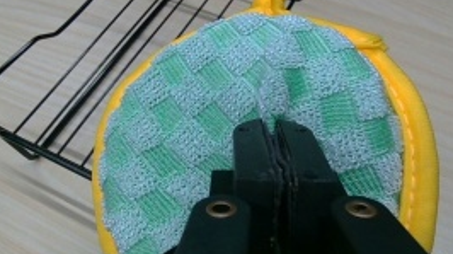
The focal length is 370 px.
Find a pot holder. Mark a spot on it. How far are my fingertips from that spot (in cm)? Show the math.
Where the fingertips would meet: at (265, 149), depth: about 11.2 cm
Pot holder: at (273, 63), depth: about 13.3 cm
Forward = object depth - fingertip depth = 13.3 - 11.2 = 2.1 cm
Right of the fingertips: about 0.4 cm
Down from the fingertips: about -2.9 cm
Total distance = sqrt(forward^2 + right^2 + down^2) = sqrt(2.1^2 + 0.4^2 + (-2.9)^2) = 3.6 cm
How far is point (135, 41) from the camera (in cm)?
31.7
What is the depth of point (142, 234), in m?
0.121
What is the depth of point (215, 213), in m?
0.070
